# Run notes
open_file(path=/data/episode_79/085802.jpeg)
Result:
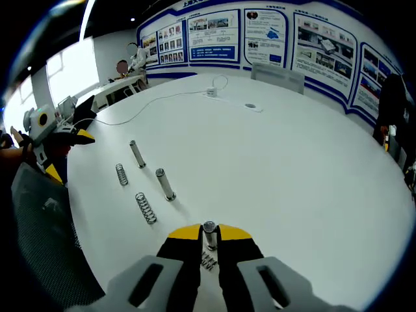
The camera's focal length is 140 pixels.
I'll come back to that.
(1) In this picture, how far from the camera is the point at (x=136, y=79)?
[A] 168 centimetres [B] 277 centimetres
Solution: A
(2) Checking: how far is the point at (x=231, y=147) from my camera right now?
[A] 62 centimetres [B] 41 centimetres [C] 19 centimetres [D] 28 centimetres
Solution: D
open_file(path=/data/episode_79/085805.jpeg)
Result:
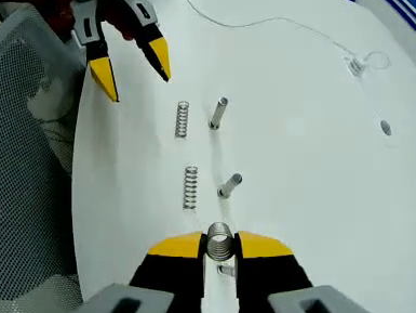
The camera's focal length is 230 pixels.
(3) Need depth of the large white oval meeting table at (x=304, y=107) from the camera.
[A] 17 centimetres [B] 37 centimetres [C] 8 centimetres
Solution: B
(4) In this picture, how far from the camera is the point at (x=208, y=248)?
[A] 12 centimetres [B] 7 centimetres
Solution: A
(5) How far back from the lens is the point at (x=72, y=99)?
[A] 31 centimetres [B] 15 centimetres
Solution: A
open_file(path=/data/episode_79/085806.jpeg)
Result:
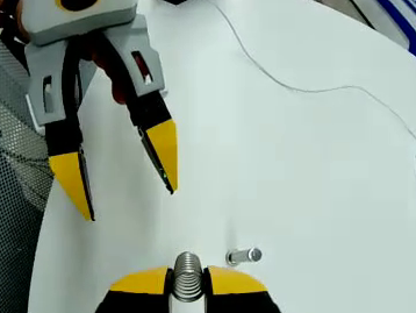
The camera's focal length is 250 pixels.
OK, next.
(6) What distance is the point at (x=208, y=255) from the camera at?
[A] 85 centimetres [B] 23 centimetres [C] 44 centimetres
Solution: B
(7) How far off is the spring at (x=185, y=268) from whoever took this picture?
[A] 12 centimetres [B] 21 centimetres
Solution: A
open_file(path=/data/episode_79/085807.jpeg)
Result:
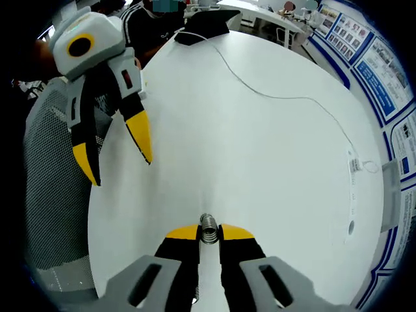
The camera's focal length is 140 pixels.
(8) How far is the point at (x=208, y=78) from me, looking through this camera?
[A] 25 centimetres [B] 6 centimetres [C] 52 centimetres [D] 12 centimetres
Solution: A
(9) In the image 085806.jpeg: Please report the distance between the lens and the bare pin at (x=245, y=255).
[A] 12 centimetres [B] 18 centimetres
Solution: B
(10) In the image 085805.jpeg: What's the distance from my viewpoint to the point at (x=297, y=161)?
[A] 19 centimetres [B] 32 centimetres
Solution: B
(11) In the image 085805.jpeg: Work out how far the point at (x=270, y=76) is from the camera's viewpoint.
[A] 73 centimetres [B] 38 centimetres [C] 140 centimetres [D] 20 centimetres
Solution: B
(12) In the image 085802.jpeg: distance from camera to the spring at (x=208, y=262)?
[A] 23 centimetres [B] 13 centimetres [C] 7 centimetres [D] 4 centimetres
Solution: B
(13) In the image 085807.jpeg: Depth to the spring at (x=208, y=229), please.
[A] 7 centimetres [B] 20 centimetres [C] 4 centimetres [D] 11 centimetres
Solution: D
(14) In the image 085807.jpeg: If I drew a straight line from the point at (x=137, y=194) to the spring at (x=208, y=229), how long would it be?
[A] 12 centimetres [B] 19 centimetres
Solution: A
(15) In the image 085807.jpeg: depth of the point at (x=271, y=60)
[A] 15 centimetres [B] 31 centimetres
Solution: B
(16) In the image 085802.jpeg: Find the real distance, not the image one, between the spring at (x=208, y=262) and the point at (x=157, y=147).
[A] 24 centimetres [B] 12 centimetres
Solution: A
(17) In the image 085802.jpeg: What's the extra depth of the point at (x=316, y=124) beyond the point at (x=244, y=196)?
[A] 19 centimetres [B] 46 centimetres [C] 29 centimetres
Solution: A
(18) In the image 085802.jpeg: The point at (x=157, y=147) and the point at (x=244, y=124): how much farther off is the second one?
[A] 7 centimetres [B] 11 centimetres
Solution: A
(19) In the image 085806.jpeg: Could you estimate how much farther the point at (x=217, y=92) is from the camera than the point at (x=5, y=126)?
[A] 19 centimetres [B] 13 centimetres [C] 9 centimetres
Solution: B
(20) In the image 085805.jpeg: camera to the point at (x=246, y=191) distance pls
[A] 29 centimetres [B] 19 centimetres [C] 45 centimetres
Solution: A
